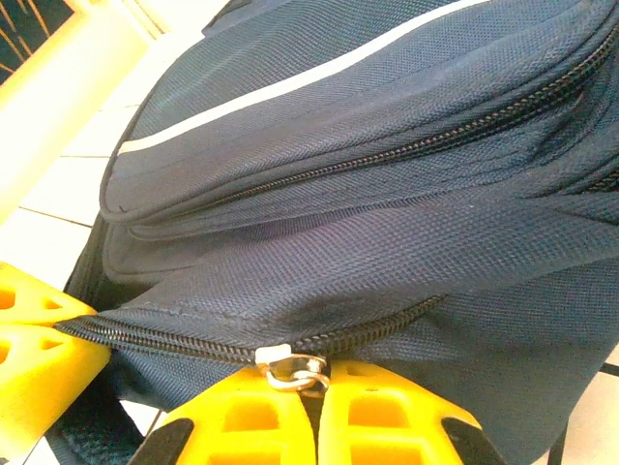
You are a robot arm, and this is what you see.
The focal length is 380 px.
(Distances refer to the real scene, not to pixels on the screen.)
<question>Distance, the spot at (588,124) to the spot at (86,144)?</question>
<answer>about 648mm</answer>
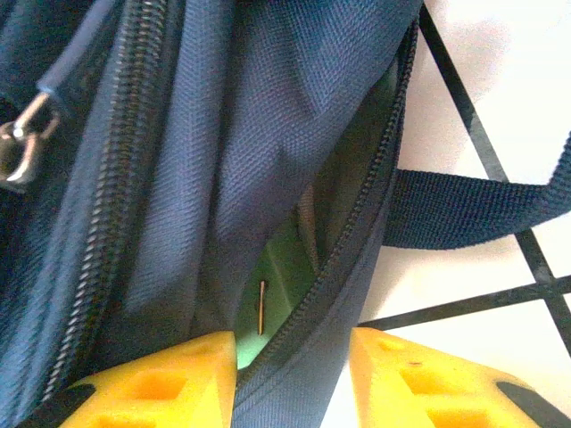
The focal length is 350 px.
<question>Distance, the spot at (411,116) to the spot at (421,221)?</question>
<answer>about 32mm</answer>
